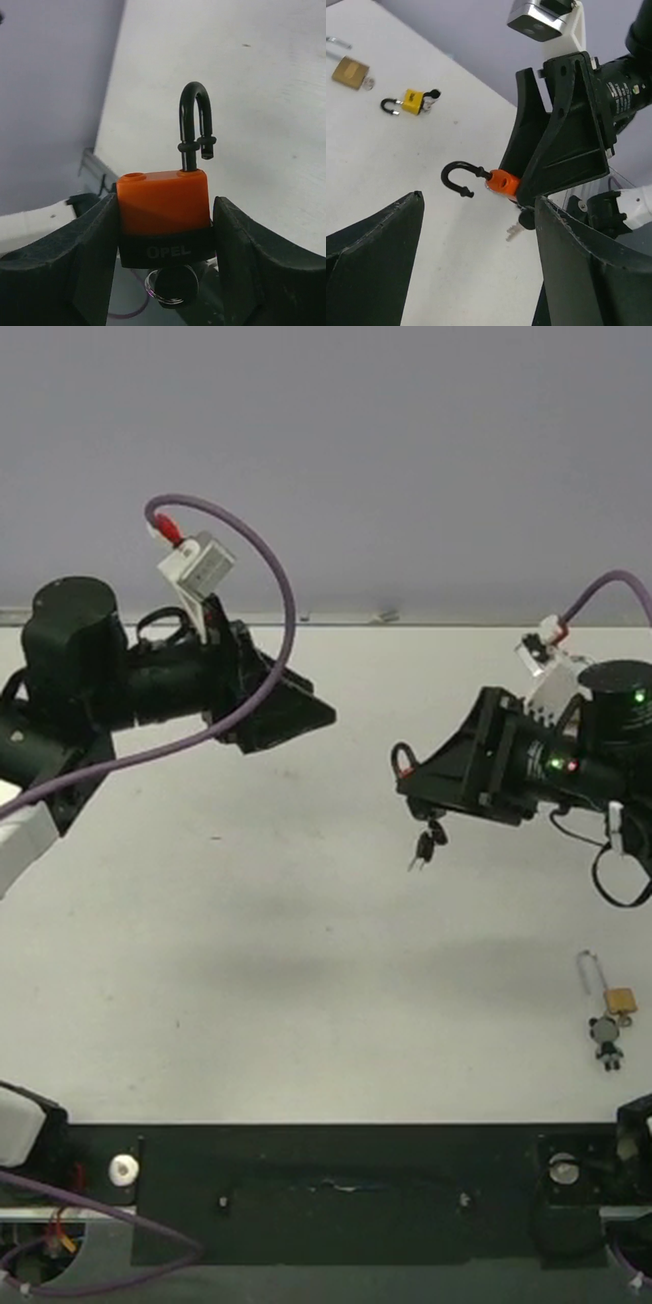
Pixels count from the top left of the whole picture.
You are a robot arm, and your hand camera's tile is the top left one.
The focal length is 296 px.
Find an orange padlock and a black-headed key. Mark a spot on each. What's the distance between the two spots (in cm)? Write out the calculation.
Orange padlock: at (162, 200), depth ≈ 13.1 cm
Black-headed key: at (172, 284), depth ≈ 13.3 cm
Difference across the image ≈ 3.9 cm
Depth difference = 13.3 - 13.1 = 0.2 cm
Straight-line distance = sqrt(difference across the image^2 + depth difference^2) = sqrt(3.9^2 + 0.2^2) = 3.9 cm
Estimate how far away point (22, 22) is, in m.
0.631
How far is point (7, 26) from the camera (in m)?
0.618
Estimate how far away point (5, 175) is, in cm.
74.5
